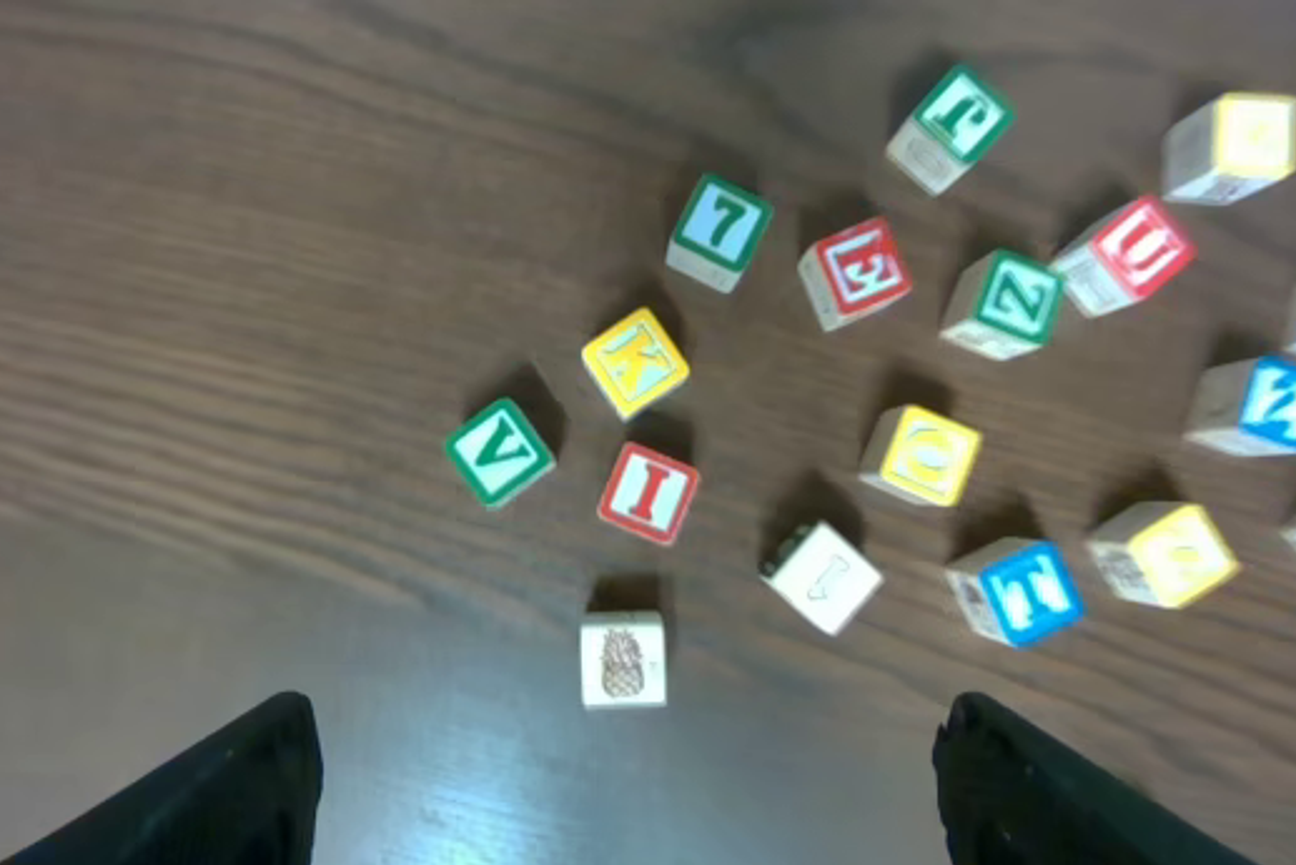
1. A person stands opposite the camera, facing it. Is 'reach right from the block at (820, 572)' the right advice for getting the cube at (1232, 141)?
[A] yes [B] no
[B]
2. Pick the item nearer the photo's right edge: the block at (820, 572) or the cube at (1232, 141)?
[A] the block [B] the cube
[B]
